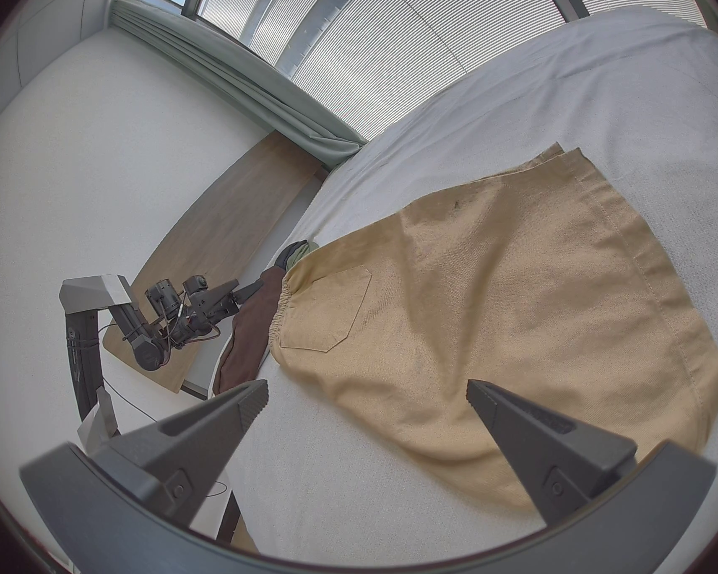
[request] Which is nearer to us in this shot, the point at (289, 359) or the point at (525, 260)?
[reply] the point at (525, 260)
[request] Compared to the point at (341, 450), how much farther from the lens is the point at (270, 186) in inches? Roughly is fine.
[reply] 36 inches
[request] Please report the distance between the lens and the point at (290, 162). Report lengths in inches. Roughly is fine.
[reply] 46 inches
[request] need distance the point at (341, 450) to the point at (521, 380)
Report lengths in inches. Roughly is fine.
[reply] 7 inches
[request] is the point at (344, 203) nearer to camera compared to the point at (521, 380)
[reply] no
